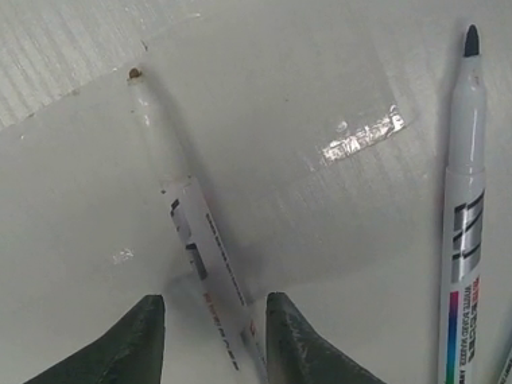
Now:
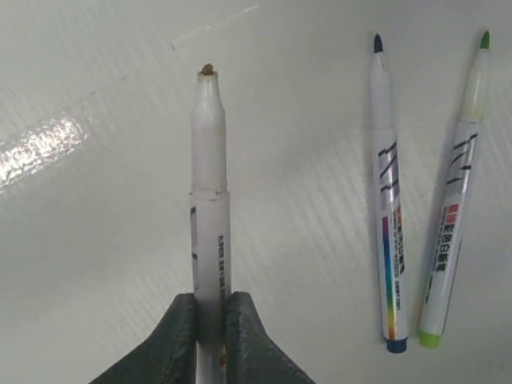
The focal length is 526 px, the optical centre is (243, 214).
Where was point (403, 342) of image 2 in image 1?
out of view
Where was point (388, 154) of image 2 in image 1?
[470, 210]
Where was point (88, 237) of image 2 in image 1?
[41, 304]
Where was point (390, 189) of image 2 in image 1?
[466, 257]
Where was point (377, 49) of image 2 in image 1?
[471, 50]
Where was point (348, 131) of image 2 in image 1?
[411, 170]
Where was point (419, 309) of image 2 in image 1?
out of view
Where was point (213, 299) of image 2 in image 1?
on the gripper
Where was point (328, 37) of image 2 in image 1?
[391, 28]
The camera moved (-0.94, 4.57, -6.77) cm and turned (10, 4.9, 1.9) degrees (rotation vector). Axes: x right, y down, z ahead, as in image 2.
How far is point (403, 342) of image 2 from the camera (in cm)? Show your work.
In image 1: out of view, so can't triangulate
Depth by eye ≈ 23.1 cm
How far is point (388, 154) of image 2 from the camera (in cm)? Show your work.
In image 1: (470, 210)
Lens distortion: small
With the camera's turn undone = (470, 210) rotated by (-10, -4.9, -1.9) degrees = (422, 295)
Disparity in y = 295 − 154 = 141 px
Pixels from centre = 295 − 214 = 81 px
Depth = (focal length × move down − pixels from centre × move ahead) / disparity = (526 × 4.57 − 81 × (-6.77)) / 141 = (2403.82 − (-548.37)) / 141 = 2952.19 / 141 = 20.9 cm
